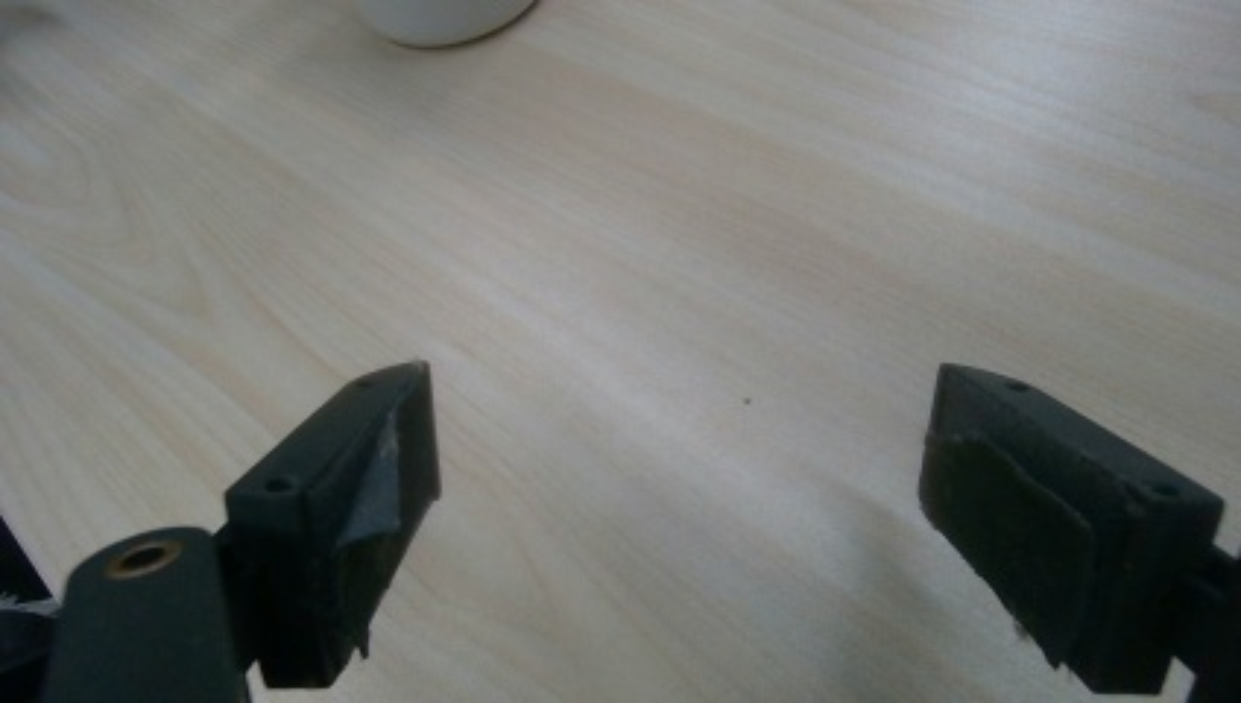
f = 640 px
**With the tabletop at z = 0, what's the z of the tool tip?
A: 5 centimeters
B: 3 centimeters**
B

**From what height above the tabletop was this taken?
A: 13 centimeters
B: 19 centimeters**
A

